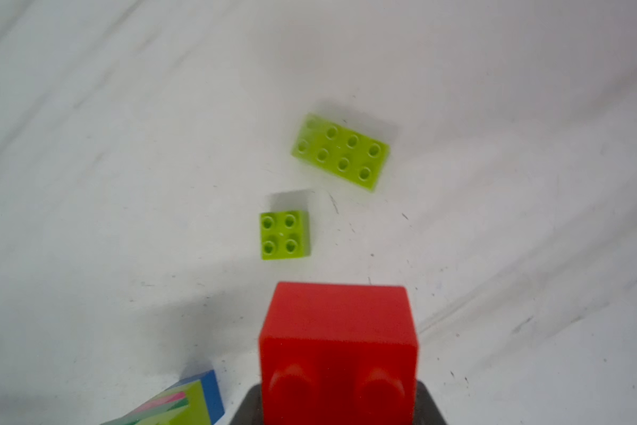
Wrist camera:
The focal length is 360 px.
Q1. Turn the image upside down: which of the lime rectangular brick near <329, 147> or the red lego brick near <340, 347> would now appear higher?
A1. The red lego brick.

Q2. Suppose a person claims the lime rectangular brick near <329, 147> is closer to the lens than the red lego brick near <340, 347>. Is that person right or wrong?
A2. Wrong.

Q3. Pulled directly away from the camera, would the red lego brick near <340, 347> lead the way ahead of the lime rectangular brick near <329, 147>?
A3. No.

